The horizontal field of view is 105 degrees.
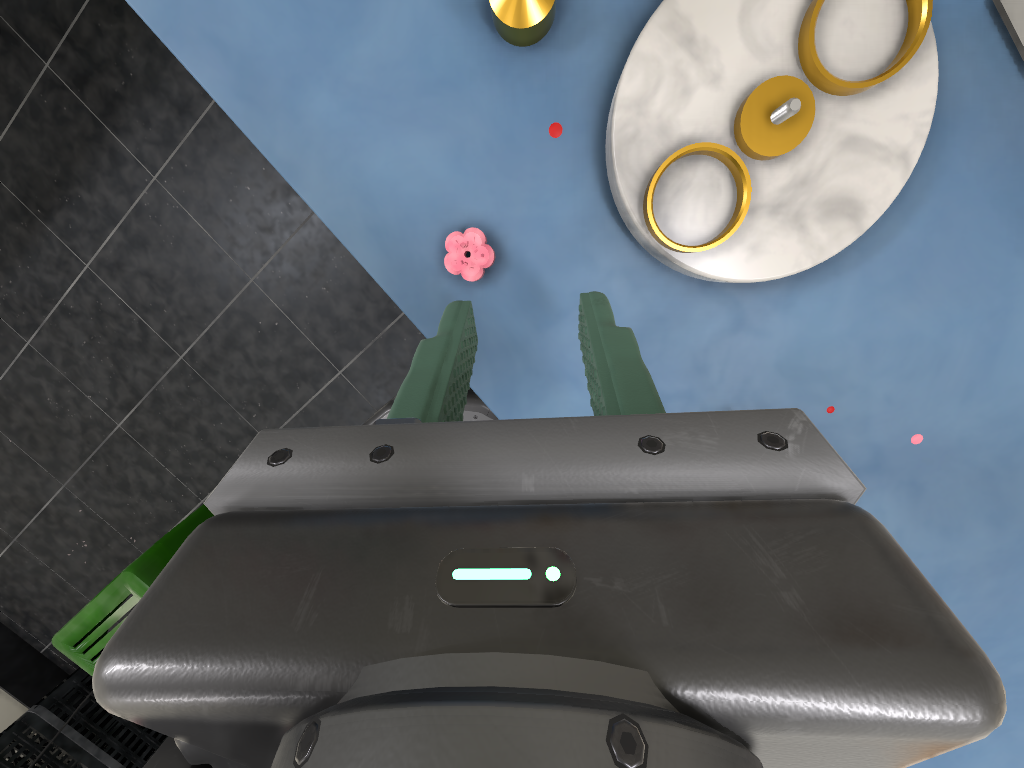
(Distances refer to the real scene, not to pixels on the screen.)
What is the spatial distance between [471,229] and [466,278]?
25 mm

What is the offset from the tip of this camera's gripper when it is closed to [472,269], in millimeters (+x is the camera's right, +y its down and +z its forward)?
(-27, -33, 43)

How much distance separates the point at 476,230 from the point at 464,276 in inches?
0.94

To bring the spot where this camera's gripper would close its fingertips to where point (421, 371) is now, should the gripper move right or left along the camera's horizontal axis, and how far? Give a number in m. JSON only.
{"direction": "left", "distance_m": 0.034}

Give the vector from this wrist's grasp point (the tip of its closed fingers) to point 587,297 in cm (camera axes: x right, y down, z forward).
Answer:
(2.3, -0.6, -1.2)

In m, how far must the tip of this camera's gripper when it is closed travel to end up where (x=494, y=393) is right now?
0.078

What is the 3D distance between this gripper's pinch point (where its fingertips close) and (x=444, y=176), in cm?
9.9

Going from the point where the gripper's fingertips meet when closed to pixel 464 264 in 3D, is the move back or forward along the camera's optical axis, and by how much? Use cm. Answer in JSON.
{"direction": "forward", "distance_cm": 4.3}

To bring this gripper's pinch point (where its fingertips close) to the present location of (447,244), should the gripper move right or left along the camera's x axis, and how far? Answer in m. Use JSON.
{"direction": "left", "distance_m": 0.040}

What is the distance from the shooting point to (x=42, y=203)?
101.8 centimetres

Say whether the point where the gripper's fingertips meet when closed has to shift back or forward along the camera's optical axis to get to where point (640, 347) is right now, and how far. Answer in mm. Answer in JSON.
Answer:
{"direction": "forward", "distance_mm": 56}

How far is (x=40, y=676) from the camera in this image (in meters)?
1.414

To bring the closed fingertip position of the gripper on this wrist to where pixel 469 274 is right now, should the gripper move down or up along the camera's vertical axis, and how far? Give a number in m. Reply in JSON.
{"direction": "up", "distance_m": 0.030}

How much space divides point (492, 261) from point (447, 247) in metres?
0.024

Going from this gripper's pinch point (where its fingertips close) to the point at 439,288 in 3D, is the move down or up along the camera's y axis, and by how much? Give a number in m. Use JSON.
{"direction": "up", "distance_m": 0.026}

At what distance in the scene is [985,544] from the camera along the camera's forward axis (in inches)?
9.21

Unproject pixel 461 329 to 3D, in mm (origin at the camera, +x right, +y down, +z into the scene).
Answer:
(-18, -19, 138)

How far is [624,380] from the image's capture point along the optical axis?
0.105 metres

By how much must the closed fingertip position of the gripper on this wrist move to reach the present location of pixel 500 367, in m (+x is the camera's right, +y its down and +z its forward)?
(-0.013, 0.018, 0.065)

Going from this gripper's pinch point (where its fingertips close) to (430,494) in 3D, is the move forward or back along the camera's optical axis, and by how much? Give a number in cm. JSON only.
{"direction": "back", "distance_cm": 9.5}
